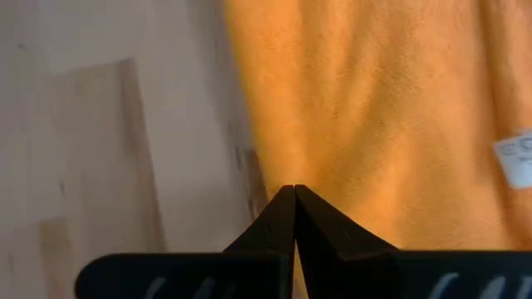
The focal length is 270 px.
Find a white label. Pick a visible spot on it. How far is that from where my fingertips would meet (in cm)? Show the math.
Where the fingertips would meet: at (298, 196), depth ~ 10.9 cm
White label: at (518, 156), depth ~ 11.4 cm
Forward = object depth - fingertip depth = 11.4 - 10.9 = 0.5 cm
Right of the fingertips ~ 9.4 cm
Down from the fingertips ~ -1.6 cm
Straight-line distance = sqrt(forward**2 + right**2 + down**2) = sqrt(0.5**2 + 9.4**2 + (-1.6)**2) = 9.5 cm
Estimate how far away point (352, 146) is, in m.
0.115
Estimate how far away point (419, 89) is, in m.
0.115
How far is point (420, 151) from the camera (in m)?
0.114
